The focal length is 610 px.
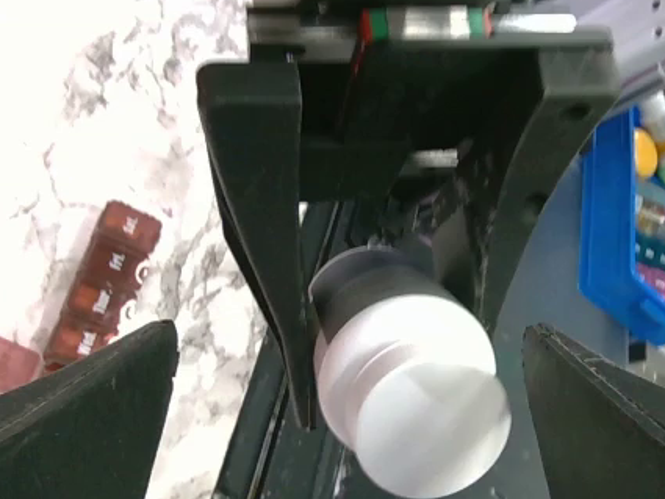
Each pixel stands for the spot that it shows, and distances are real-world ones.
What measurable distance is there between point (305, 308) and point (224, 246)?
0.329 meters

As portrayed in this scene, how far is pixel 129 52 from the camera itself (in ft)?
1.636

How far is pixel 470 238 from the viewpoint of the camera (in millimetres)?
189

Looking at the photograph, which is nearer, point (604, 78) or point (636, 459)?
point (636, 459)

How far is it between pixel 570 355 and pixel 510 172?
6.2cm

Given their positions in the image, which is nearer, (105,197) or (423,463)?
(423,463)

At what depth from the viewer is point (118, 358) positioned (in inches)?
4.75

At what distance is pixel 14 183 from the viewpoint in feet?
1.355

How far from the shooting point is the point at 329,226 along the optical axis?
0.572 meters

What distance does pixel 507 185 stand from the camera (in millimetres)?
163

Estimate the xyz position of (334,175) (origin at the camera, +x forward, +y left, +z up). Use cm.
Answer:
(20.1, -0.1, 2.4)

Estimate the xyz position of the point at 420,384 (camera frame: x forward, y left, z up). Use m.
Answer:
(0.141, -0.020, -0.031)

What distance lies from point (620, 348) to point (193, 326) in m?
0.627

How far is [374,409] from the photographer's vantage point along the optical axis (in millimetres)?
142

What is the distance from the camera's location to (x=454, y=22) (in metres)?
0.138

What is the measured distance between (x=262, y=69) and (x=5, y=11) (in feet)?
1.328

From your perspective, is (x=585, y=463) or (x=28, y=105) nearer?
(x=585, y=463)

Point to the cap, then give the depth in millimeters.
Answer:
(418,410), 143 millimeters
